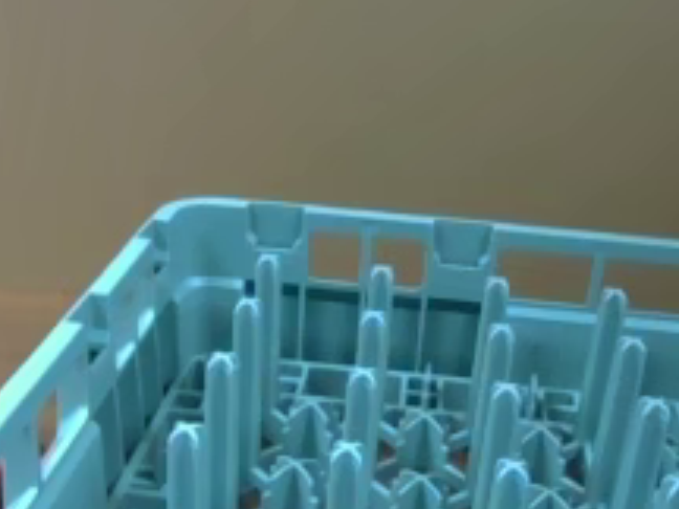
(1) the spot at pixel column 507, row 284 or the spot at pixel column 444, row 155 nearer to camera
Tell me briefly.
Solution: Pretty sure it's the spot at pixel column 507, row 284.
(2) Which is the more faraway one, the spot at pixel column 617, row 7 or the spot at pixel column 117, row 485? Tell me briefly.
Solution: I think the spot at pixel column 617, row 7.
(3) Along the viewing direction, how far away is the spot at pixel column 325, row 469 (millimetres)? No need to be exact. Tell me briefly.
Solution: About 443 millimeters from the camera.
(4) What's the distance to the spot at pixel column 369, row 362 from the camera position (millimetres)? No need to be exact. Tell me briefly.
Solution: Roughly 495 millimeters.
(5) From this vantage point, how far off is the spot at pixel column 388, row 334 (millimetres)? No need to be exact. Tell me briefly.
Solution: About 501 millimeters from the camera.
